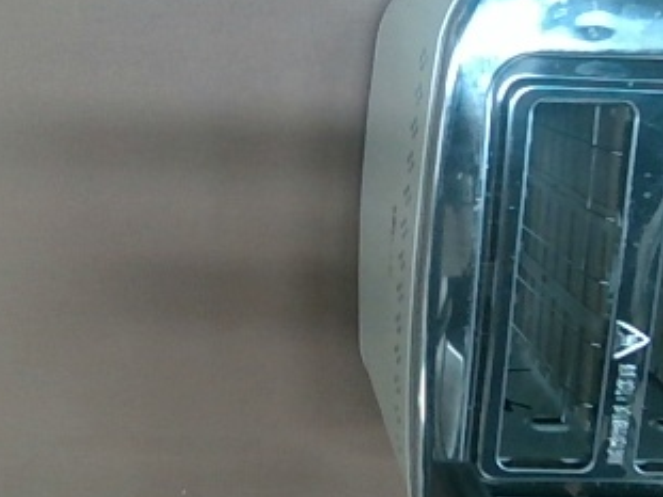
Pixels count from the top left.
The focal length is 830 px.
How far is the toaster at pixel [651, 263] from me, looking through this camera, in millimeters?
310 millimeters
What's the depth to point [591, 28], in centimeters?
28.1 centimeters
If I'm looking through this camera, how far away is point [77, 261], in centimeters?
47.1 centimeters
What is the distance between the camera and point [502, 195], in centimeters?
29.5 centimeters
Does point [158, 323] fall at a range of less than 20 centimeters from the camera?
no
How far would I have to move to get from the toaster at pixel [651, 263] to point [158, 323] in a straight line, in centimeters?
28.2 centimeters
